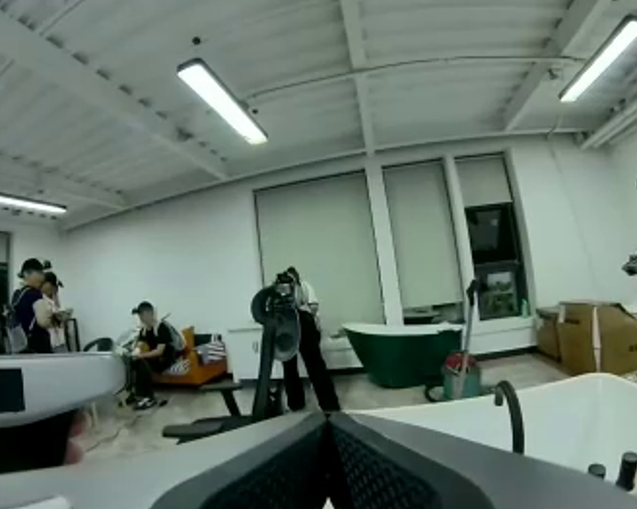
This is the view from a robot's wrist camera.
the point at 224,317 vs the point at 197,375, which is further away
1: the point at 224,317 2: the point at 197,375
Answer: 1
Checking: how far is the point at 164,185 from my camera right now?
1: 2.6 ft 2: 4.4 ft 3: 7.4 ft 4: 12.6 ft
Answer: 4
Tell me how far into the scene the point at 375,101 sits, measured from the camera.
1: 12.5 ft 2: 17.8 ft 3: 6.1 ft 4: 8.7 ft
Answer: 4
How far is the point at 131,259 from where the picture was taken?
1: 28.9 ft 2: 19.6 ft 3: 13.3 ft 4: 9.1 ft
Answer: 3
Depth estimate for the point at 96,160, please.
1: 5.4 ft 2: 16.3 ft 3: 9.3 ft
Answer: 3
